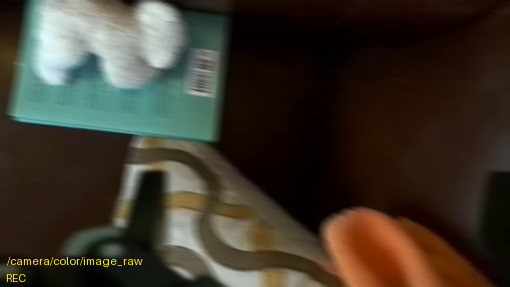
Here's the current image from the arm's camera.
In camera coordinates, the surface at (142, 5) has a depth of 647 millimeters.
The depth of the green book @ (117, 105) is 685 millimeters.
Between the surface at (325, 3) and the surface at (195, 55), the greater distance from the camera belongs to the surface at (195, 55).
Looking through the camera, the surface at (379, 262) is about 547 millimeters away.
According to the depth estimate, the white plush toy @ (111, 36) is 634 millimeters from the camera.
